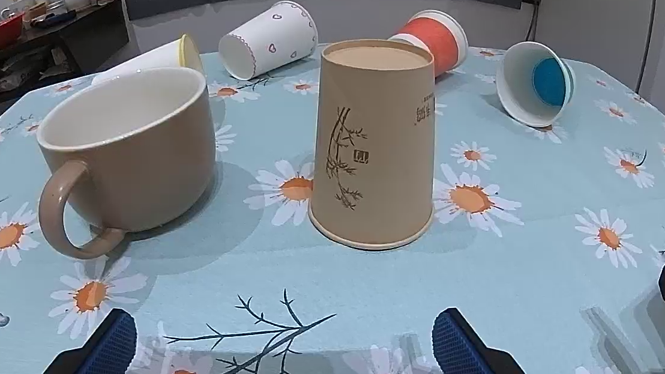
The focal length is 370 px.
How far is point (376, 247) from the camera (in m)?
0.178
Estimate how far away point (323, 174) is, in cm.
17.6
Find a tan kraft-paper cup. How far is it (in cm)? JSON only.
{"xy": [372, 145], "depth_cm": 15.3}
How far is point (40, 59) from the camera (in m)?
0.737
